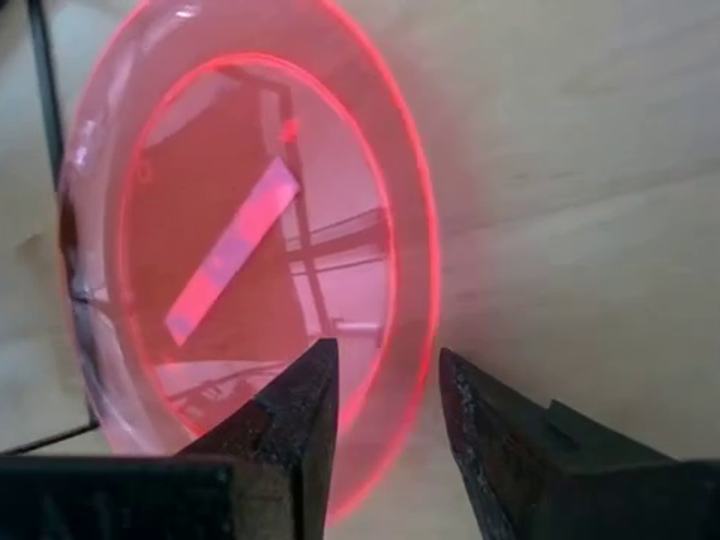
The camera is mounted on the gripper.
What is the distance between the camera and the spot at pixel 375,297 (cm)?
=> 12.0 centimetres
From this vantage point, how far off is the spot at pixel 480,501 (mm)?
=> 82 millimetres
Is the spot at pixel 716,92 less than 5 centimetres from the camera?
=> No
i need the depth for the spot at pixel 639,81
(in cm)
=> 8.7 centimetres
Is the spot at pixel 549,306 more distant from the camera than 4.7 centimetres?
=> Yes
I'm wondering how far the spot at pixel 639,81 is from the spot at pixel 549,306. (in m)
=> 0.043 metres
